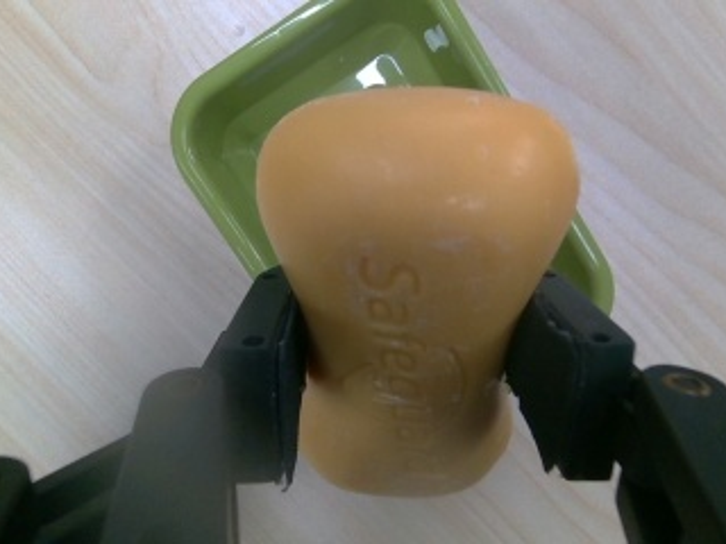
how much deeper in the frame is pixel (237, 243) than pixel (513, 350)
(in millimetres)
56 mm
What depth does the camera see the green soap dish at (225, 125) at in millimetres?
156 mm
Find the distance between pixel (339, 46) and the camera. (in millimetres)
153 mm
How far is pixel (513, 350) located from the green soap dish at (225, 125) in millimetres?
114 mm
